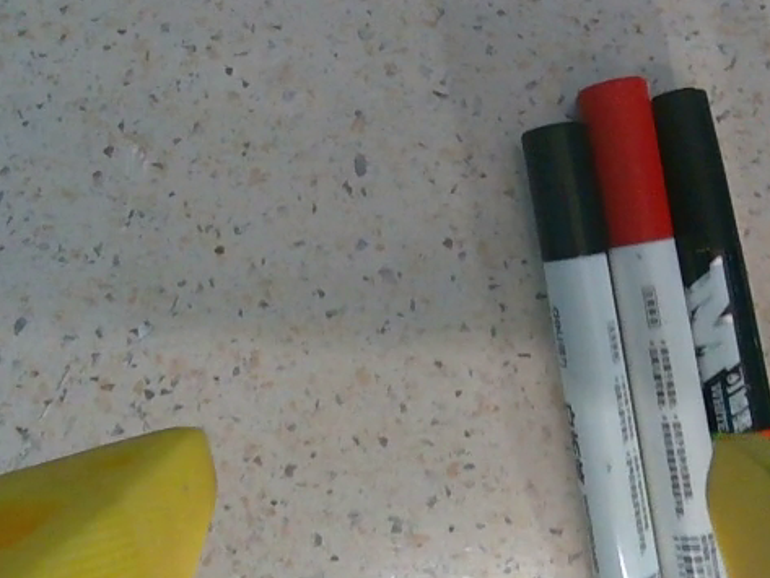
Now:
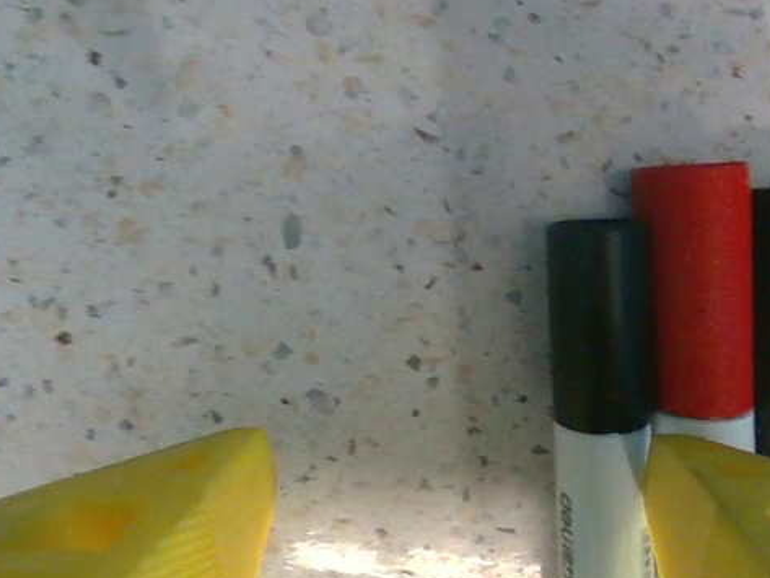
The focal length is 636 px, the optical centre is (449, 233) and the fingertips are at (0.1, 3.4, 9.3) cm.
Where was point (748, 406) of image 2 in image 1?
[667, 234]
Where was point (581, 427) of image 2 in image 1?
[558, 258]
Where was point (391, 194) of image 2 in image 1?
[421, 134]
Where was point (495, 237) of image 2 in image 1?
[492, 155]
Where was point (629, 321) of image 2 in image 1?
[580, 185]
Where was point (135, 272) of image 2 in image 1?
[263, 202]
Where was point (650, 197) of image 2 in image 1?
[585, 108]
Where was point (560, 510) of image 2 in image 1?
[554, 323]
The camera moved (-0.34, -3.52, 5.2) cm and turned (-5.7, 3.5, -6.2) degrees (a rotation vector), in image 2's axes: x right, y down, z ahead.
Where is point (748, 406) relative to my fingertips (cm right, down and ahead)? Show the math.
Same point in image 1: (667, 234)
Lens distortion: small
Corrected for the turn = (667, 234) rotated by (5.7, -3.5, 6.2) degrees = (627, 192)
Parallax in y = 192 - 406 = -214 px
Pixels from centre = 192 - 233 = -41 px
Depth = (focal length * move down - pixels from centre * move ahead) / parallax = (636 * (-3.52) - (-41) * 5.2) / (-214) = (-2238.72 - (-213.2)) / (-214) = -2025.52 / (-214) = 9.5 cm
Right of the camera = (x - centre x) * depth / focal length = (748 - 449) * 9.5 / 636 = 4.5 cm
Down from the camera = (y - centre y) * depth / focal length = (406 - 233) * 9.5 / 636 = 2.6 cm
From the fingertips = (right, down, depth) - fingertips = (4.5, 2.6, 9.5) - (0.1, 3.4, 9.3) = (4.4, -0.8, 0.2) cm
If I closed now, would that point be between the fingertips? maybe
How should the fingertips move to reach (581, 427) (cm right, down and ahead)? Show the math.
Same point in image 1: (558, 258)
Lens distortion: small
Corrected for the turn = (558, 258) rotated by (5.7, -3.5, 6.2) degrees = (519, 204)
Parallax in y = 204 - 427 = -223 px
Pixels from centre = 204 - 233 = -29 px
Depth = (focal length * move down - pixels from centre * move ahead) / parallax = (636 * (-3.52) - (-29) * 5.2) / (-223) = (-2238.72 - (-150.8)) / (-223) = -2087.92 / (-223) = 9.4 cm
Right of the camera = (x - centre x) * depth / focal length = (581 - 449) * 9.4 / 636 = 2.0 cm
Down from the camera = (y - centre y) * depth / focal length = (427 - 233) * 9.4 / 636 = 2.9 cm
From the fingertips = (right, down, depth) - fingertips = (2.0, 2.9, 9.4) - (0.1, 3.4, 9.3) = (1.9, -0.5, 0.1) cm
If I closed now, would that point be between the fingertips? yes
